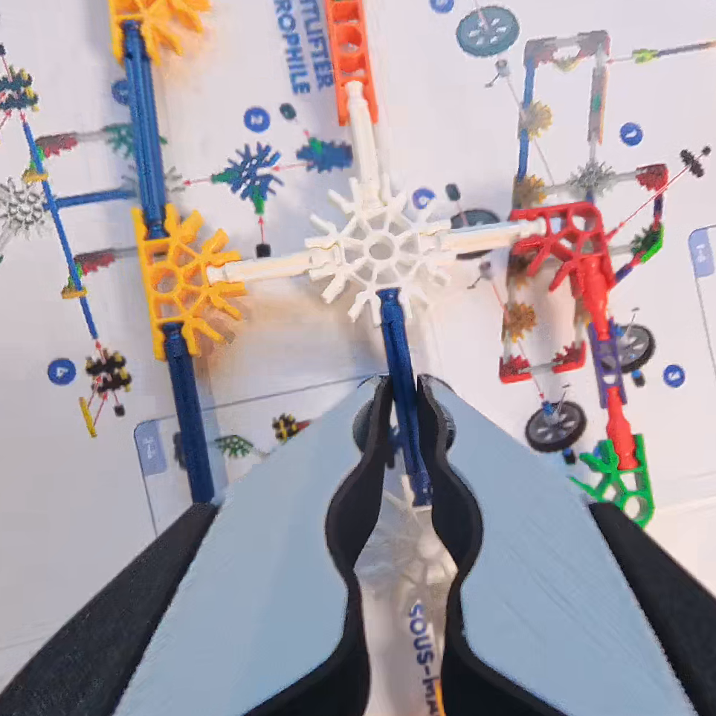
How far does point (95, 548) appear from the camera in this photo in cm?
15.5

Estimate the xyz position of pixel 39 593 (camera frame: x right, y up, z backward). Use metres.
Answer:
(-0.080, -0.061, -0.153)

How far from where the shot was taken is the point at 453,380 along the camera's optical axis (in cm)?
16.6

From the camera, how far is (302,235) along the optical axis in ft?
0.559

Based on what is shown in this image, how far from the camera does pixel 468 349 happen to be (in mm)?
167

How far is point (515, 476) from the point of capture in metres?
0.097

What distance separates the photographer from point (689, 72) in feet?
0.595

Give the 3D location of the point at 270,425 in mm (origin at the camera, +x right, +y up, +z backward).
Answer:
(-22, -20, -162)

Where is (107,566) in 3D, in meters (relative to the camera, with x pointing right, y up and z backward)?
(-0.064, -0.055, -0.154)

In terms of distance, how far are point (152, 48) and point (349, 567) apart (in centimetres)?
14.6

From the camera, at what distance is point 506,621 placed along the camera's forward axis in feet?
0.229

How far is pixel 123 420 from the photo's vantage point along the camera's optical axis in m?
0.161

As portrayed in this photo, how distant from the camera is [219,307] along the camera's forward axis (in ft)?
0.514
